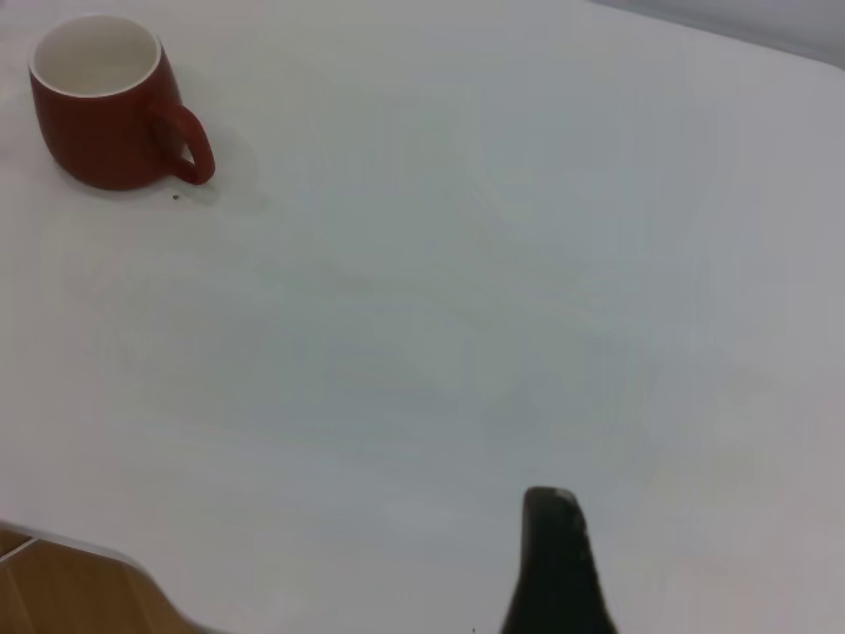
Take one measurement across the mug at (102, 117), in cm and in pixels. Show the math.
Actual size ≈ 9.4 cm
Edge pixels: (46, 145), (174, 82)
Apparent size = sqrt((174 - 46)^2 + (145 - 82)^2) = 143 px
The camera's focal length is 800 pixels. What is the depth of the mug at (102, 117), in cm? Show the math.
Distance from the camera = focal length * actual size / apparent size = 800 * 9.4 / 143 = 52.6 cm
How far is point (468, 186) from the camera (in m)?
0.600
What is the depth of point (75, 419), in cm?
48.1
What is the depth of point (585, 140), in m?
0.635
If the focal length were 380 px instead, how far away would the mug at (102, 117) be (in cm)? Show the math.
Distance from the camera = focal length * actual size / apparent size = 380 * 9.4 / 143 = 25.0 cm
